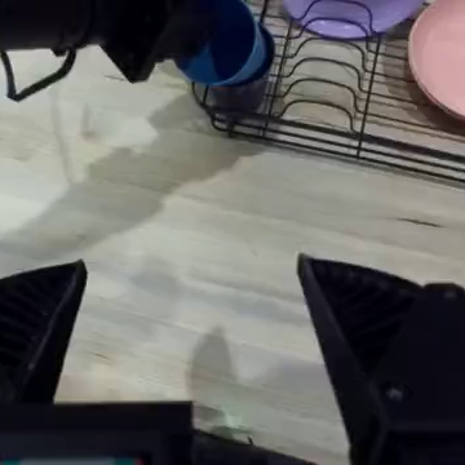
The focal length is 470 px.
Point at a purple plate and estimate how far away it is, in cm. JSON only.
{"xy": [336, 18], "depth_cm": 58.2}
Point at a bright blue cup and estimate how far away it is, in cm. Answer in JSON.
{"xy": [229, 58], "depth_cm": 42.5}
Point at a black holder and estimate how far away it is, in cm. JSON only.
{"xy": [348, 110], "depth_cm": 57.3}
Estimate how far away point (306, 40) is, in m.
0.60
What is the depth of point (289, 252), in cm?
53.9
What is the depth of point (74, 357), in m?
0.53
